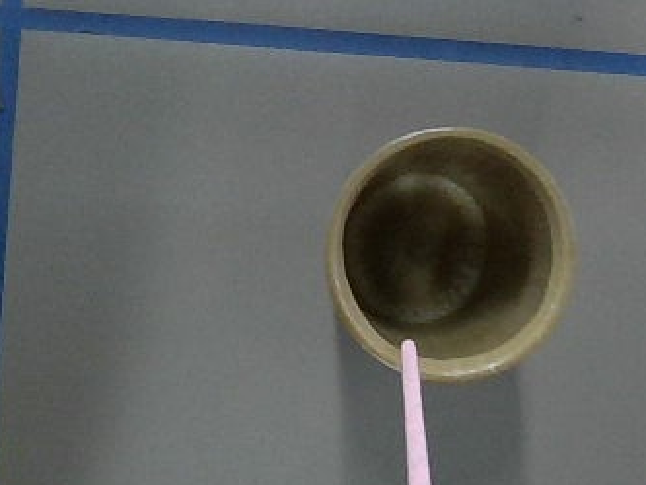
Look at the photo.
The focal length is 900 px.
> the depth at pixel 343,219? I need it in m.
0.297 m.
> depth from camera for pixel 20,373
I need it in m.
0.421 m.
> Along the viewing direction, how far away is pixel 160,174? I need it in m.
0.422 m.
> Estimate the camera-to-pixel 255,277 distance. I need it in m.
0.421 m.
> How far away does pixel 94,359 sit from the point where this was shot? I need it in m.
0.421 m.
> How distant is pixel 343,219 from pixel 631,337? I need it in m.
0.193 m.
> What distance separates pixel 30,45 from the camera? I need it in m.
0.424 m.
